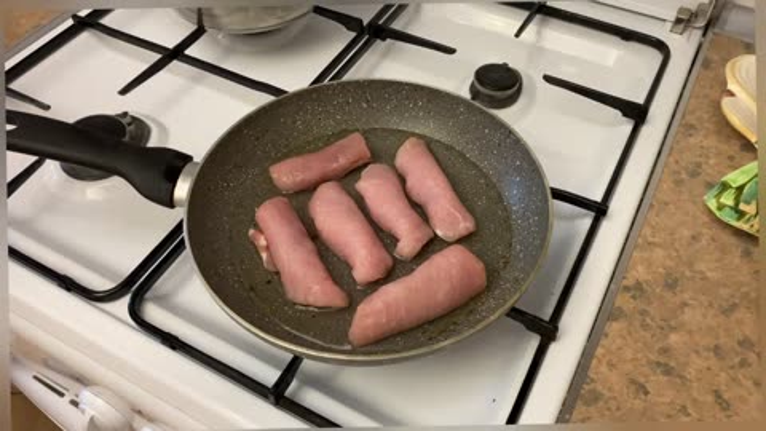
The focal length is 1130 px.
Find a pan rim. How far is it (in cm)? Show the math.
Position in the image: (369, 356)
Opposite edges: (193, 267), (551, 235)
Span in the image = sqrt((551 - 193)^2 + (267 - 235)^2) = 359 px
Physical span ≈ 25.3 cm
Depth = focal length * physical span / span in the image = 1130 * 25.3 / 359 = 79.6 cm
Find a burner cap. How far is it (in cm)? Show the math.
Position in the image: (112, 130)
Opposite edges: (66, 173), (136, 117)
Span in the image = sqrt((136 - 66)^2 + (173 - 117)^2) = 90 px
Physical span ≈ 7.8 cm
Depth = focal length * physical span / span in the image = 1130 * 7.8 / 90 = 97.9 cm
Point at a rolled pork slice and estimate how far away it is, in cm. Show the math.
Position in the image: (418, 296)
Opposite edges: (348, 336), (481, 260)
Span in the image = sqrt((481 - 348)^2 + (336 - 260)^2) = 153 px
Physical span ≈ 11.3 cm
Depth = focal length * physical span / span in the image = 1130 * 11.3 / 153 = 83.5 cm
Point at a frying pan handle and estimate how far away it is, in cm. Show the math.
Position in the image: (99, 154)
Opposite edges: (7, 123), (177, 179)
Span in the image = sqrt((177 - 7)^2 + (179 - 123)^2) = 179 px
Physical span ≈ 14.3 cm
Depth = focal length * physical span / span in the image = 1130 * 14.3 / 179 = 90.3 cm
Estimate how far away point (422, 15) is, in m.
1.120
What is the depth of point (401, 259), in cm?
89.8
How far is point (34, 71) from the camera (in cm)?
106.5
